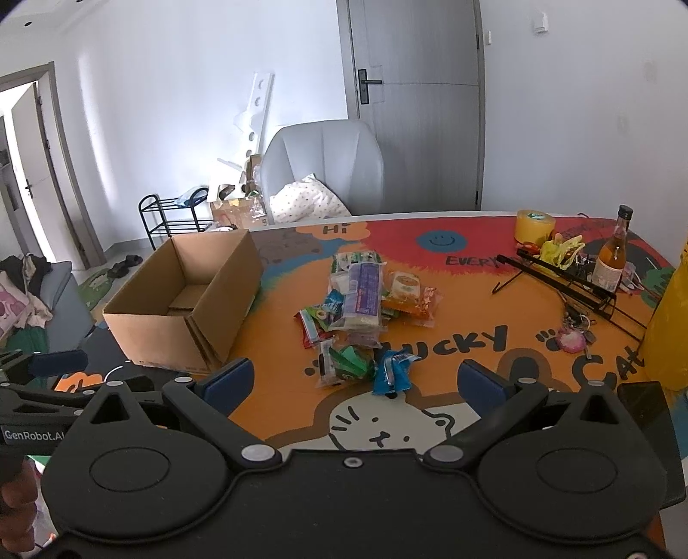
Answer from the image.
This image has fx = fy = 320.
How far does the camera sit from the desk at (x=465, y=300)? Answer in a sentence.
Seen from the camera, the desk at (x=465, y=300) lies at a depth of 44.3cm.
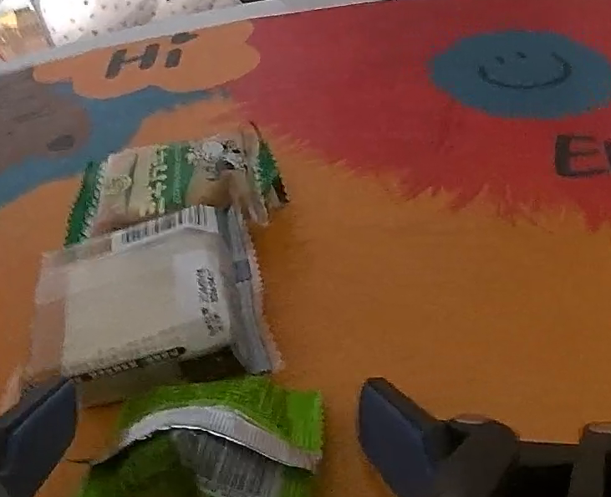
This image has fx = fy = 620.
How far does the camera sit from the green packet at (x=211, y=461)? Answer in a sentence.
Seen from the camera, the green packet at (x=211, y=461) lies at a depth of 13.9cm.
